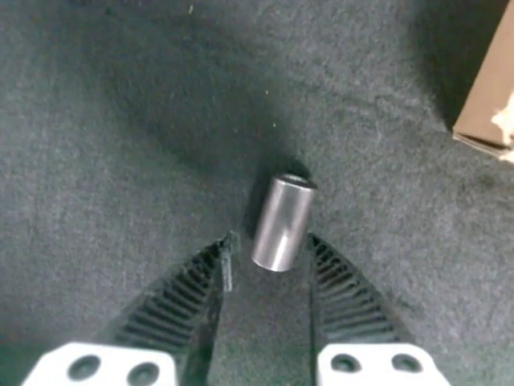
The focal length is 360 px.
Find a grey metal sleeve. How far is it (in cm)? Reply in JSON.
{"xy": [283, 220], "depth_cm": 13.4}
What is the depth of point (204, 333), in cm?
9.8
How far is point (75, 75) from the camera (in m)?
0.145
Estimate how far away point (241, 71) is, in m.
0.136
